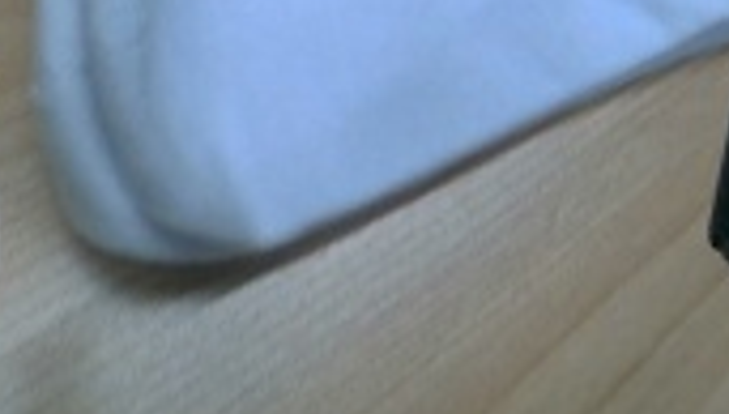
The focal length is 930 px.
What distance is there between pixel (78, 266) and pixel (662, 44)?
1) 21.6 cm 2) 11.2 cm

2) 11.2 cm

Checking: how far is pixel (675, 10) from my camera right now?
1) 33.4 cm 2) 17.7 cm 3) 63.0 cm 4) 118.6 cm

2) 17.7 cm

Estimate the distance from the camera to pixel (78, 266).
1) 20.7 cm 2) 14.6 cm 3) 10.3 cm

2) 14.6 cm

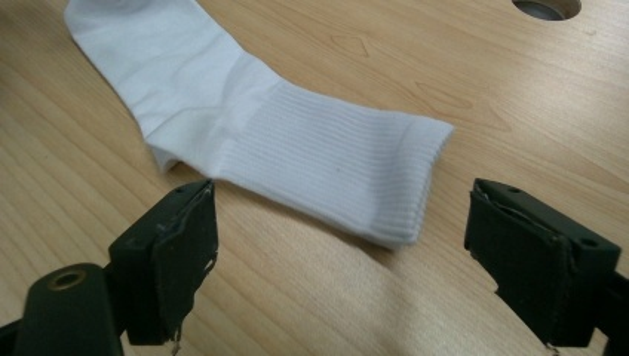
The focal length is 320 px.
What distance is there between the ribbed cuff at (379, 174) and pixel (251, 236)?
1) 11.7 cm 2) 7.0 cm 3) 19.7 cm

2) 7.0 cm

Checking: how far is pixel (166, 83) from my camera right now?
1) 19.6 cm 2) 40.0 cm 3) 9.6 cm

1) 19.6 cm

Estimate the distance from the camera to the ribbed cuff at (379, 174).
1) 9.4 cm 2) 15.8 cm 3) 26.4 cm

2) 15.8 cm

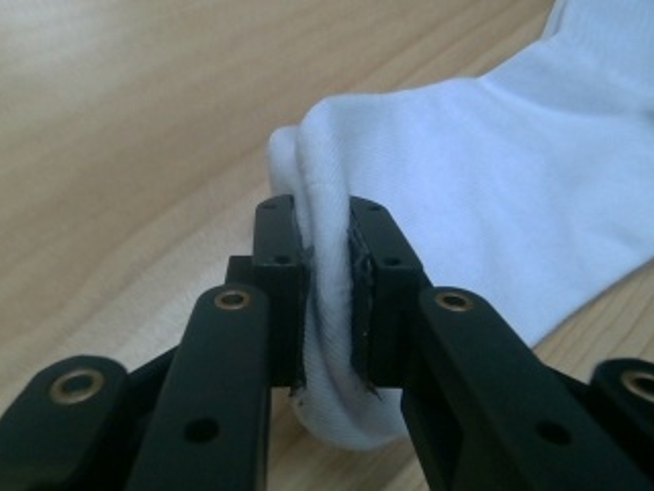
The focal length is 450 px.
What distance is there between pixel (5, 242) and the fabric at (325, 254)?
1) 44.9 cm 2) 98.6 cm 3) 9.3 cm 4) 20.4 cm

3) 9.3 cm

Checking: how far is the fabric at (325, 254) from my camera right now?
1) 83.7 cm 2) 40.4 cm 3) 9.4 cm 4) 19.5 cm

3) 9.4 cm

Estimate the distance from the camera to pixel (225, 54).
1) 52.7 cm 2) 23.9 cm 3) 35.4 cm 4) 16.1 cm

4) 16.1 cm

